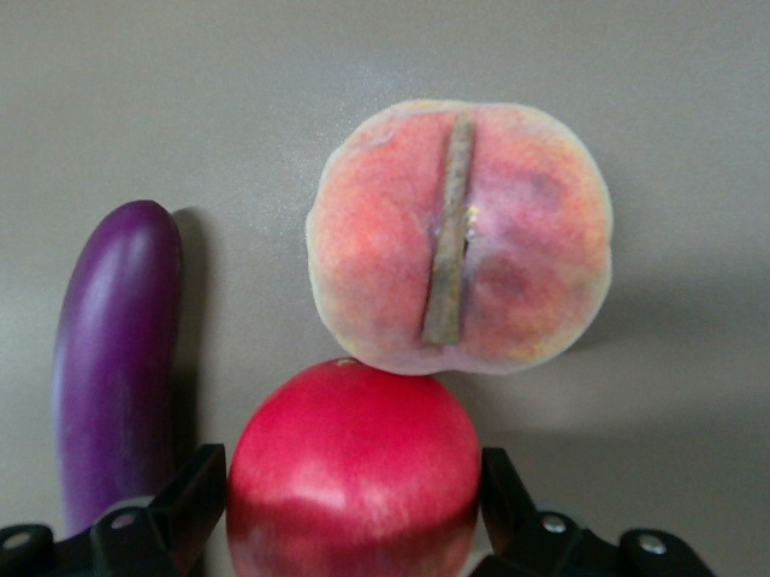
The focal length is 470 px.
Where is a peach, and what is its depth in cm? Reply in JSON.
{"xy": [535, 263], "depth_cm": 10.1}
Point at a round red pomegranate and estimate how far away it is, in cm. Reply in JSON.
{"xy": [354, 469], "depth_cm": 11.6}
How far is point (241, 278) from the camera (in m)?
0.186
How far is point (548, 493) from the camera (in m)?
0.166
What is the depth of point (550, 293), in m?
0.102
